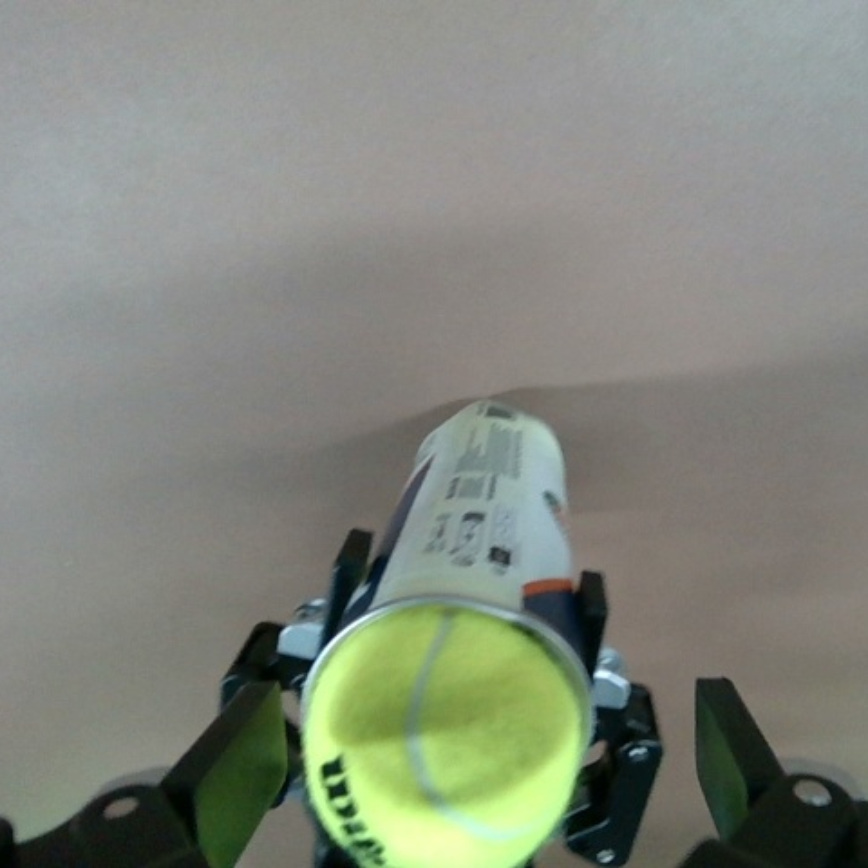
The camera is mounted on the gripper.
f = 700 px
1. What is the separation between the fingertips and the yellow-green tennis ball at (445, 736), in millimeters?
17 mm.
